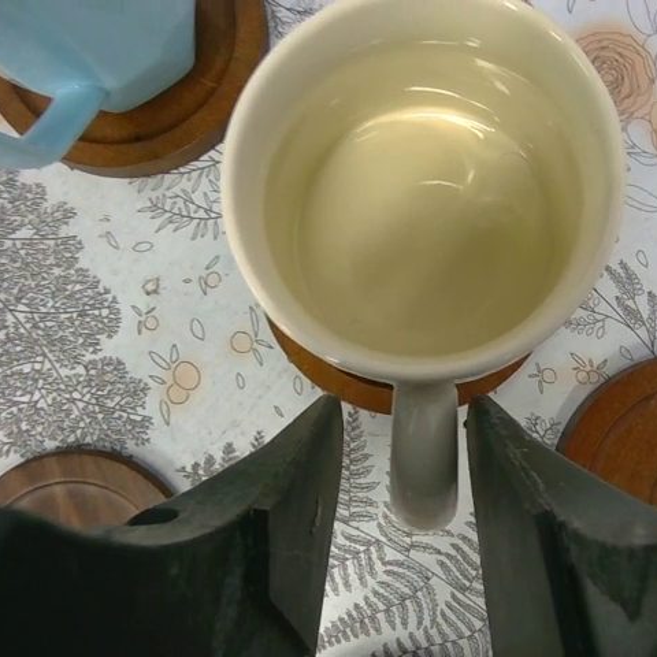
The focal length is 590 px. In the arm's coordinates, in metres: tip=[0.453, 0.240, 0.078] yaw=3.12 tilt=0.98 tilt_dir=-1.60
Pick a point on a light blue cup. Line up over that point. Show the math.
Light blue cup: pixel (96, 54)
Going straight down, the gripper lands at: (403, 408)
Error right in the image ≈ -0.091 m
Error up in the image ≈ 0.106 m
Image right, in the arm's axes = (cos(yaw), sin(yaw)) = (cos(3.12), sin(3.12)) = (-1.000, 0.022)
Image up, in the arm's axes = (-sin(yaw), cos(yaw)) = (-0.022, -1.000)
Move = error right · image right + error up · image up = -0.091 · (-1.000, 0.022) + 0.106 · (-0.022, -1.000) = (0.089, -0.108) m
Goal = tip + move = (0.453, 0.240) + (0.089, -0.108) = (0.542, 0.132) m
Distance to move = √(0.089² + (-0.108)²) = 0.140 m
Lined up before the move (within 0.02 m)? 0.140 ≥ 0.02, so no
